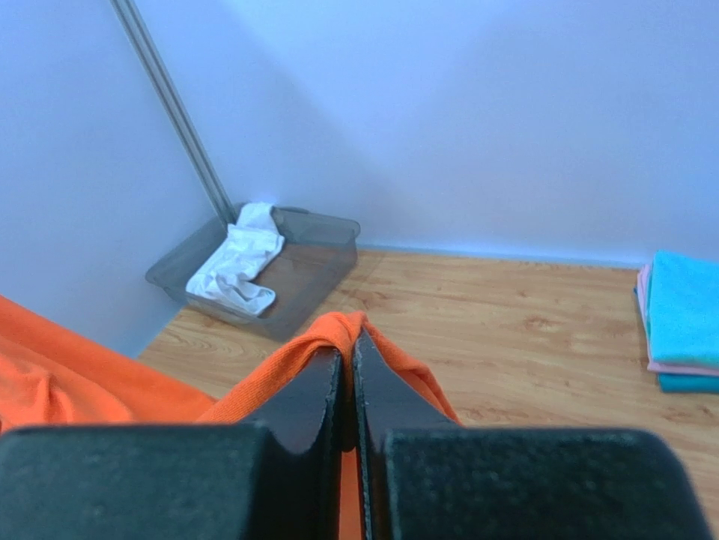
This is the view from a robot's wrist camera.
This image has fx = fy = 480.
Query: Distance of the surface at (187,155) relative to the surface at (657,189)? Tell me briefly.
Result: Approximately 37.5 in.
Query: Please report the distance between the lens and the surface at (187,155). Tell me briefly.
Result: The surface at (187,155) sits about 44.1 in away.
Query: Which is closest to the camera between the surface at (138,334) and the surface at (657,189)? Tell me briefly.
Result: Should be the surface at (657,189).
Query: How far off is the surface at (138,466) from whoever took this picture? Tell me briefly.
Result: 1.2 in.
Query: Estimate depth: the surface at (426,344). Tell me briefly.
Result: About 31.8 in.
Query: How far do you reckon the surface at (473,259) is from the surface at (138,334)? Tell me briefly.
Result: Roughly 28.0 in in a straight line.
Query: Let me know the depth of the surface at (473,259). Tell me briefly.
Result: 37.2 in or so.
